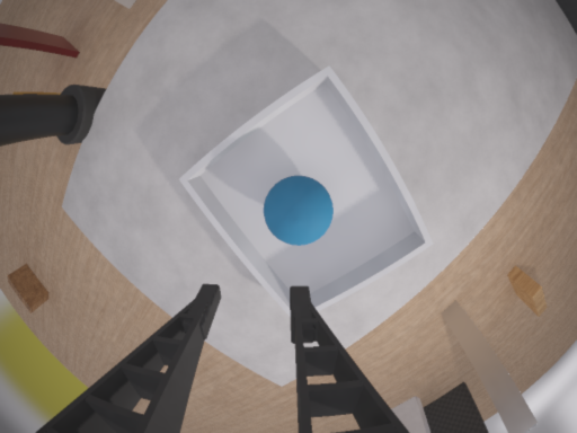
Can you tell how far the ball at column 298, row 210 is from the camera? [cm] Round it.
20 cm
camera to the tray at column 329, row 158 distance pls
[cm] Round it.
25 cm
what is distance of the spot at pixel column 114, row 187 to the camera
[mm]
283 mm
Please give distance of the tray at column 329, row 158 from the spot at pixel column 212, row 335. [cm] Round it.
31 cm
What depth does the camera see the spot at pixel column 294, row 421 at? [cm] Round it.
184 cm
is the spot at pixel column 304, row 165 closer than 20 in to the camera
yes
